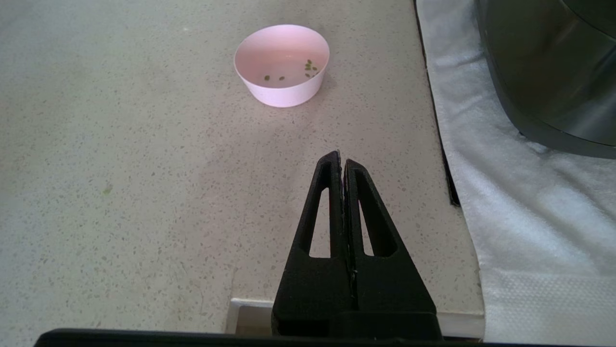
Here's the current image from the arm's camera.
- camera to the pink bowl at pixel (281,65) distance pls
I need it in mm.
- It's 450 mm away.
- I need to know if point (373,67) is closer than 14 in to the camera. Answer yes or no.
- no
